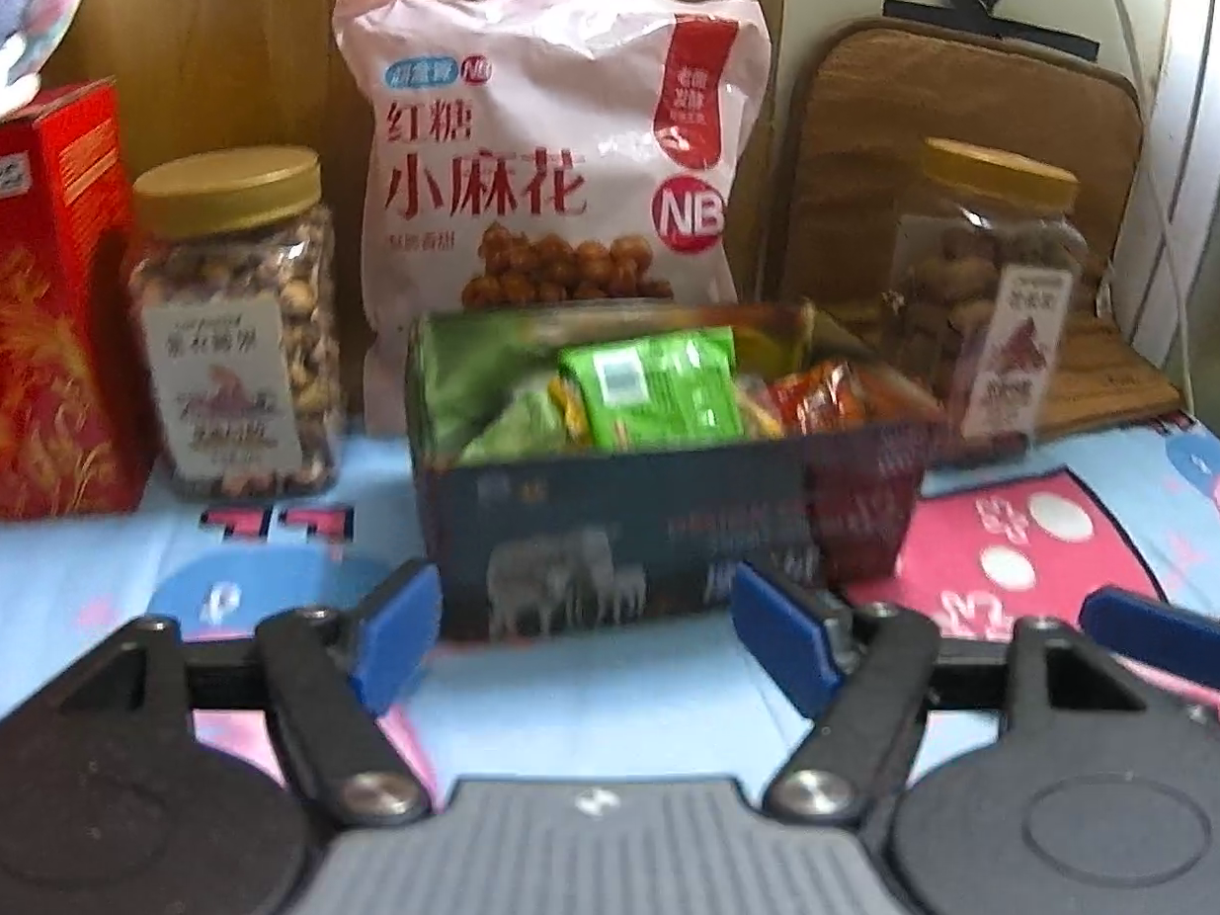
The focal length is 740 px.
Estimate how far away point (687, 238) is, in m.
0.367
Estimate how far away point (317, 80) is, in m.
0.347
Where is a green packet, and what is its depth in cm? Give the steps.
Location: (664, 389)
Endpoints: (585, 402), (733, 383)
Size in the image = sqrt((733 - 585)**2 + (402 - 383)**2) = 149 px
Real size ~ 5.9 cm
Depth = focal length * real size / size in the image = 740 * 5.9 / 149 = 29.3 cm
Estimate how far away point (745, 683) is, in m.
0.253
